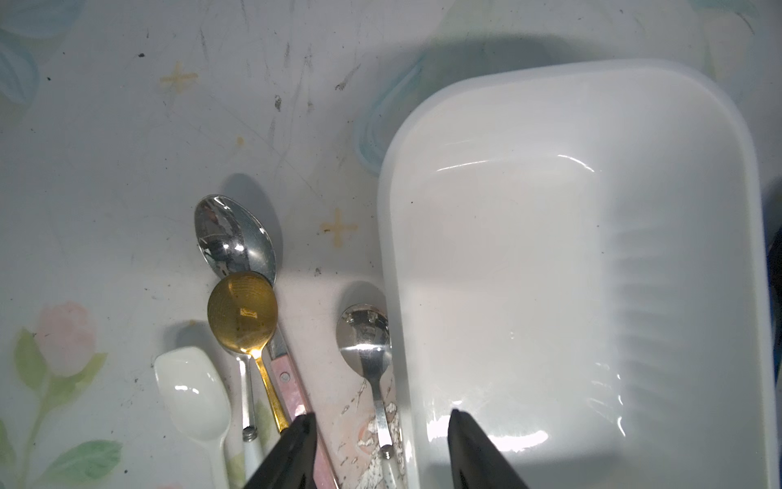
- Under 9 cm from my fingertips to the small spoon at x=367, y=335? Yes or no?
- Yes
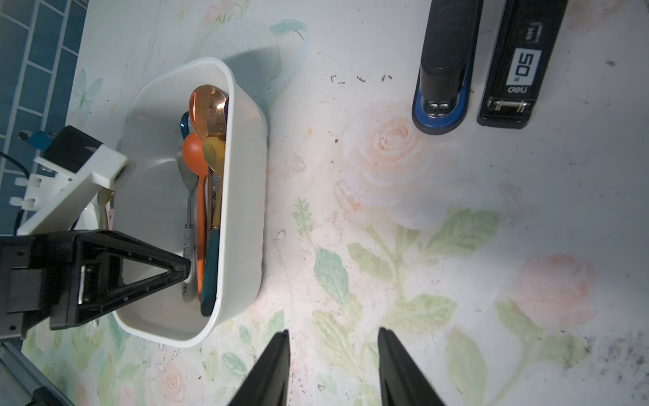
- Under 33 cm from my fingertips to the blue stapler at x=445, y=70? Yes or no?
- Yes
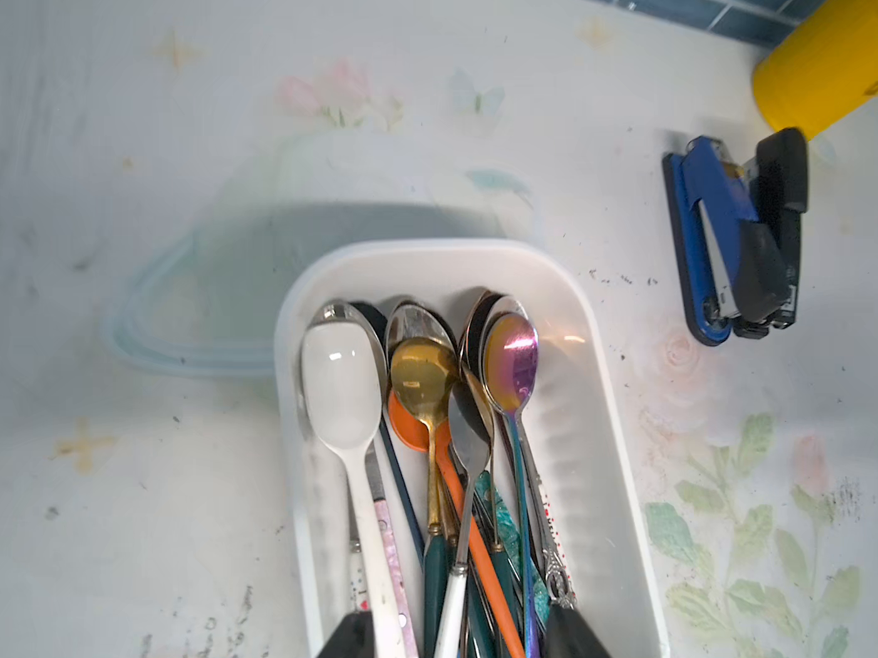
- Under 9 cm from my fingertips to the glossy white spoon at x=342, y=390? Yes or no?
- No
